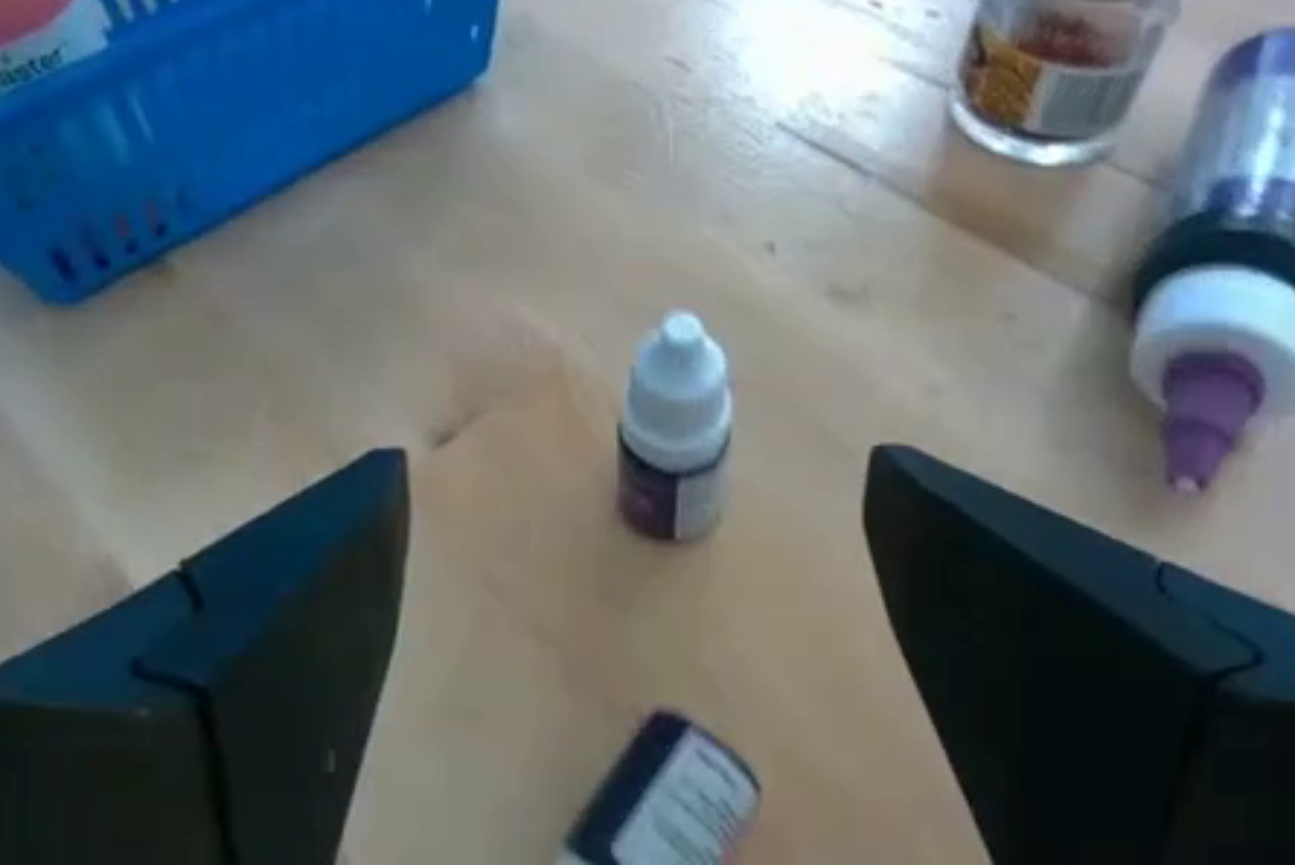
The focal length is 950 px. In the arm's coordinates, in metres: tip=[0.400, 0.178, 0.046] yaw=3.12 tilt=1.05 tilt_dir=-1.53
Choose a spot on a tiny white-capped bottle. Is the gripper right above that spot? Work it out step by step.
Tiny white-capped bottle: pixel (670, 426)
Spot straight below the gripper: (673, 678)
Offset right in the picture ≈ 0.002 m
Offset up in the picture ≈ 0.027 m
Picture right, in the arm's axes = (cos(yaw), sin(yaw)) = (cos(3.12), sin(3.12)) = (-1.000, 0.022)
Picture up, in the arm's axes = (-sin(yaw), cos(yaw)) = (-0.022, -1.000)
Move = offset right * picture right + offset up * picture up = 0.002 * (-1.000, 0.022) + 0.027 * (-0.022, -1.000) = (-0.003, -0.027) m
New position = tip + move = (0.400, 0.178) + (-0.003, -0.027) = (0.397, 0.151) m
Distance to move = sqrt((-0.003)^2 + (-0.027)^2) = 0.027 m
Lined up (within 0.02 m)? 0.027 >= 0.02, so no
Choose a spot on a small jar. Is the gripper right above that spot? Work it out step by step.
Small jar: pixel (1072, 10)
Spot straight below the gripper: (673, 678)
Offset right in the picture ≈ 0.094 m
Offset up in the picture ≈ 0.126 m
Picture right, in the arm's axes = (cos(yaw), sin(yaw)) = (cos(3.12), sin(3.12)) = (-1.000, 0.022)
Picture up, in the arm's axes = (-sin(yaw), cos(yaw)) = (-0.022, -1.000)
Move = offset right * picture right + offset up * picture up = 0.094 * (-1.000, 0.022) + 0.126 * (-0.022, -1.000) = (-0.097, -0.124) m
New position = tip + move = (0.400, 0.178) + (-0.097, -0.124) = (0.303, 0.054) m
Distance to move = sqrt((-0.097)^2 + (-0.124)^2) = 0.157 m
Lined up (within 0.02 m)? 0.157 >= 0.02, so no
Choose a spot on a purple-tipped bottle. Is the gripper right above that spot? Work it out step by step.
Purple-tipped bottle: pixel (1249, 225)
Spot straight below the gripper: (673, 678)
Offset right in the picture ≈ 0.109 m
Offset up in the picture ≈ 0.067 m
Picture right, in the arm's axes = (cos(yaw), sin(yaw)) = (cos(3.12), sin(3.12)) = (-1.000, 0.022)
Picture up, in the arm's axes = (-sin(yaw), cos(yaw)) = (-0.022, -1.000)
Move = offset right * picture right + offset up * picture up = 0.109 * (-1.000, 0.022) + 0.067 * (-0.022, -1.000) = (-0.110, -0.065) m
New position = tip + move = (0.400, 0.178) + (-0.110, -0.065) = (0.290, 0.113) m
Distance to move = sqrt((-0.110)^2 + (-0.065)^2) = 0.128 m
Lined up (within 0.02 m)? 0.128 >= 0.02, so no
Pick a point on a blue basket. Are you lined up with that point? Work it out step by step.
Blue basket: pixel (269, 33)
Spot straight below the gripper: (673, 678)
Offset right in the picture ≈ -0.075 m
Offset up in the picture ≈ 0.118 m
Picture right, in the arm's axes = (cos(yaw), sin(yaw)) = (cos(3.12), sin(3.12)) = (-1.000, 0.022)
Picture up, in the arm's axes = (-sin(yaw), cos(yaw)) = (-0.022, -1.000)
Move = offset right * picture right + offset up * picture up = -0.075 * (-1.000, 0.022) + 0.118 * (-0.022, -1.000) = (0.072, -0.120) m
New position = tip + move = (0.400, 0.178) + (0.072, -0.120) = (0.472, 0.058) m
Distance to move = sqrt(0.072^2 + (-0.120)^2) = 0.140 m
Lined up (within 0.02 m)? 0.140 >= 0.02, so no
